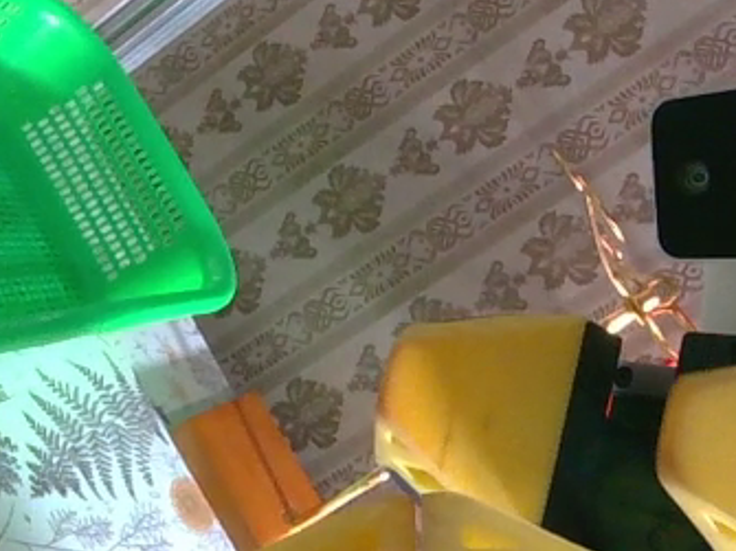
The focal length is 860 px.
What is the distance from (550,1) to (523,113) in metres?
0.100

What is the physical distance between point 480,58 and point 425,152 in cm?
9.6

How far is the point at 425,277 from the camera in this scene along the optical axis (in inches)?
29.60

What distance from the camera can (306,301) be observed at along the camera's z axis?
0.783 meters

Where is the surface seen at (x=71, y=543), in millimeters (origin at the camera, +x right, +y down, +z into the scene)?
(-158, 143, 472)

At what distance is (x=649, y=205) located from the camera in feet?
2.286

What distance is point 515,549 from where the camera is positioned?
3.06 inches

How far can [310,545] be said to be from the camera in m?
0.080

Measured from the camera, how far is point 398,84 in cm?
75.9

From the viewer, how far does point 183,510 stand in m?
0.577

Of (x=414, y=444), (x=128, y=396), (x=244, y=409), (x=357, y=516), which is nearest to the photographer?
(x=357, y=516)

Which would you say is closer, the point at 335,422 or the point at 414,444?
the point at 414,444

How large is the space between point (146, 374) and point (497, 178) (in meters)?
0.330

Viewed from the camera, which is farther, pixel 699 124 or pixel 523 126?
pixel 523 126

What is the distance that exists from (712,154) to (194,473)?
1.598 feet

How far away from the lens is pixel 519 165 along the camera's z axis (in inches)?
28.67

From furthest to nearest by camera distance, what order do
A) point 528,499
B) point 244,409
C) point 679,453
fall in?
point 244,409, point 528,499, point 679,453

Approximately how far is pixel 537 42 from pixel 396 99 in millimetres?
133

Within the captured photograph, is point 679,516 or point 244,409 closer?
point 679,516

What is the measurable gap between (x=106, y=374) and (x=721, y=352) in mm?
474

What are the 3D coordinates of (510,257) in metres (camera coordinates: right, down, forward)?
(0.123, -0.016, 0.730)

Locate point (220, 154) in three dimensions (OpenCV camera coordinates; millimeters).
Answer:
(-138, -115, 809)

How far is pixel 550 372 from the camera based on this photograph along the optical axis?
0.194 m
